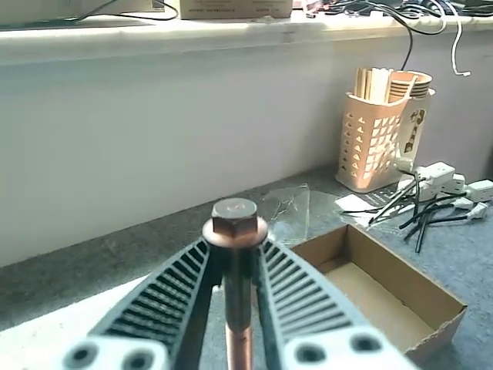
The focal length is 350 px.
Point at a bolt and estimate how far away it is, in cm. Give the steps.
Location: (239, 225)
Opposite edges: (212, 218), (256, 218)
Apparent size = 256 - 212 = 44 px
Actual size ≈ 1.4 cm
Distance from the camera = focal length · actual size / apparent size = 350 · 1.4 / 44 = 11.1 cm
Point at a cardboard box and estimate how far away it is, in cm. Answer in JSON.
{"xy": [418, 315], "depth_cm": 37.6}
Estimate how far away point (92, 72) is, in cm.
40.8
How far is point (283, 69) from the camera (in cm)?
55.0
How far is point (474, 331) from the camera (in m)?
0.361
